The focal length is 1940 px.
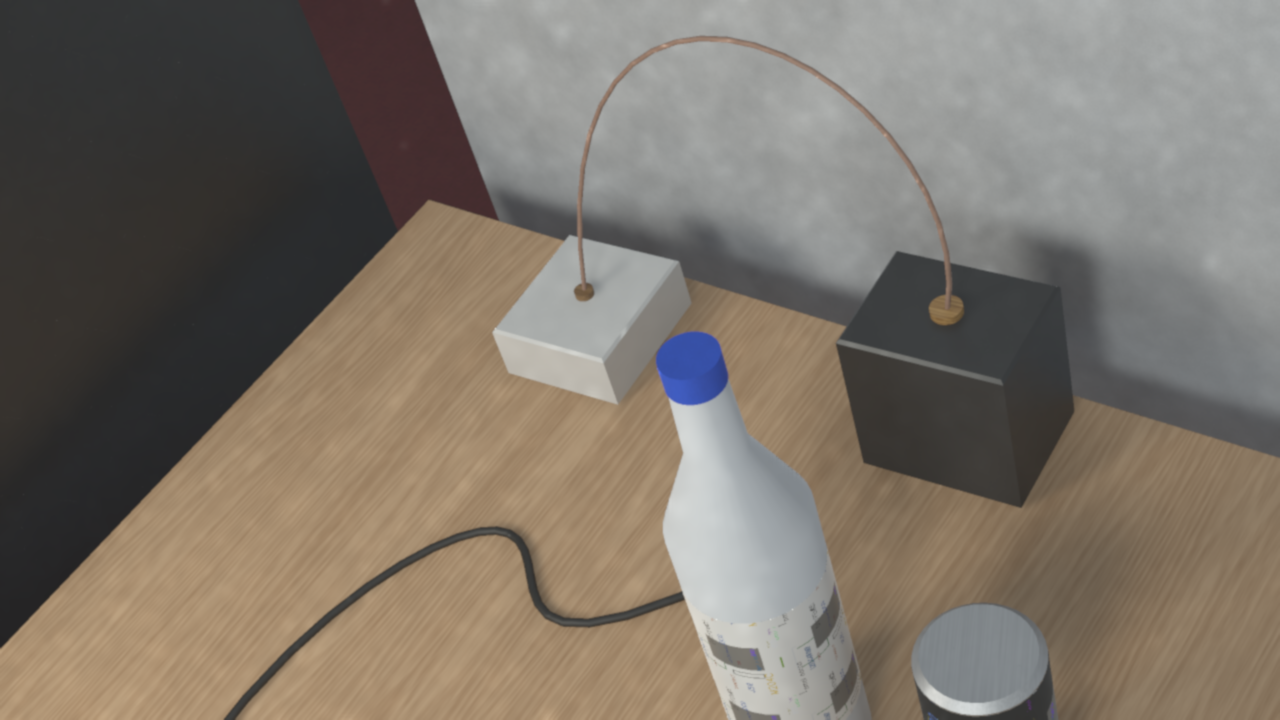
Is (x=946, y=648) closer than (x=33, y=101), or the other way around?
(x=946, y=648)

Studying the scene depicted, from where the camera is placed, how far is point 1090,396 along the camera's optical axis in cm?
130.2

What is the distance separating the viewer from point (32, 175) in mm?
1268

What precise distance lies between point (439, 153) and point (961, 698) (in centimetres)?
198.0

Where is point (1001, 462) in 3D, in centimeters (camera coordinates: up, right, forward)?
(-5.9, 21.0, 112.4)

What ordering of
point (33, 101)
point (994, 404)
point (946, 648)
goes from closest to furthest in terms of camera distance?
point (946, 648), point (994, 404), point (33, 101)

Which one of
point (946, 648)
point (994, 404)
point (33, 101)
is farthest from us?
point (33, 101)

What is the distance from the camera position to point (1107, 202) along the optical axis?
3.814 ft

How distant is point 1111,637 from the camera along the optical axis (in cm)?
107.2

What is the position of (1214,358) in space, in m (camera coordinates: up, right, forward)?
(0.001, 0.357, 1.205)

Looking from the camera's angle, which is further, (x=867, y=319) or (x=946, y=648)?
(x=867, y=319)

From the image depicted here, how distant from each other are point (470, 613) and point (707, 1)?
41.7 cm

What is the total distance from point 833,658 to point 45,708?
52.8cm

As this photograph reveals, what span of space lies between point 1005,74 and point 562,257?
348mm

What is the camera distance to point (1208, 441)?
3.774 feet

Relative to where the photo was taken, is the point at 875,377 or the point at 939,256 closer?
the point at 875,377

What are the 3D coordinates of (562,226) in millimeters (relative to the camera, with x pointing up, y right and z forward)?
(106, -61, 1535)

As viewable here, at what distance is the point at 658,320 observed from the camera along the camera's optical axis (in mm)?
1303

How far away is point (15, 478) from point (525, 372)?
0.357m

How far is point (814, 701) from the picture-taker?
1001 millimetres

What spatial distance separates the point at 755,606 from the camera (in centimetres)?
93.8

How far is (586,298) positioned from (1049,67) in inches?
13.85

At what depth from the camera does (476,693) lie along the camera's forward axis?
1.147 metres
